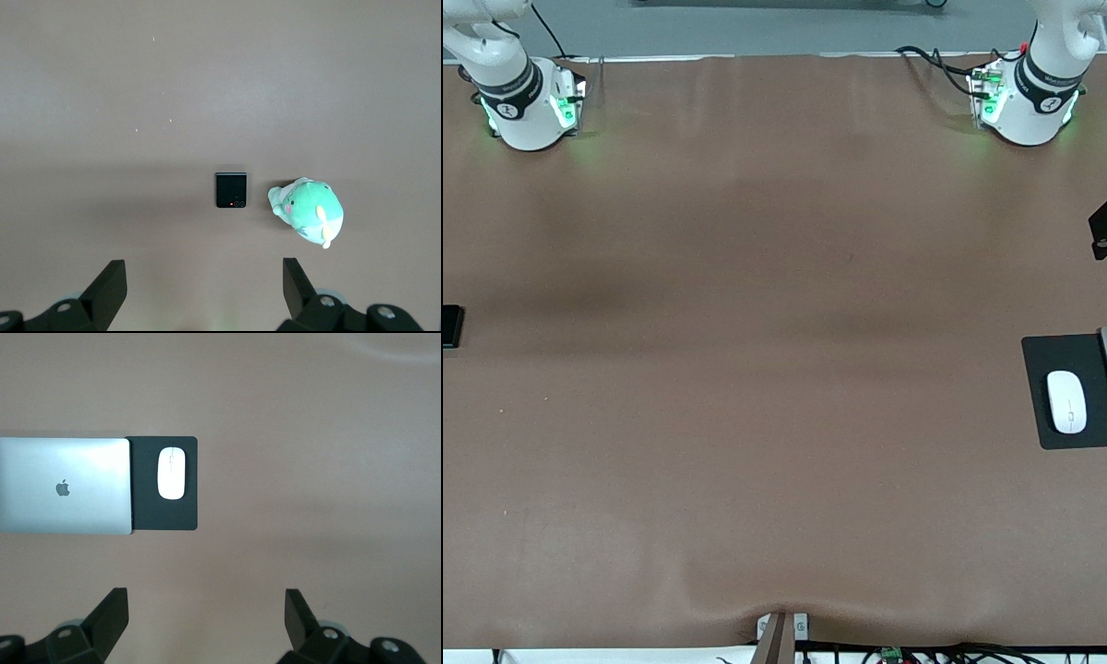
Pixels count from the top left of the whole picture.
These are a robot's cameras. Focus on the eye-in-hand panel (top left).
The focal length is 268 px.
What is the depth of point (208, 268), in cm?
66.5
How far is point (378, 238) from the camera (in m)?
0.660
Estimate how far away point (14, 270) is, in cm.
65.7
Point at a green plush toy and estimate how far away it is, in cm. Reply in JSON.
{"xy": [310, 210], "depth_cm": 45.7}
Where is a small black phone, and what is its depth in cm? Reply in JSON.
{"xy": [231, 189], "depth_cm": 62.3}
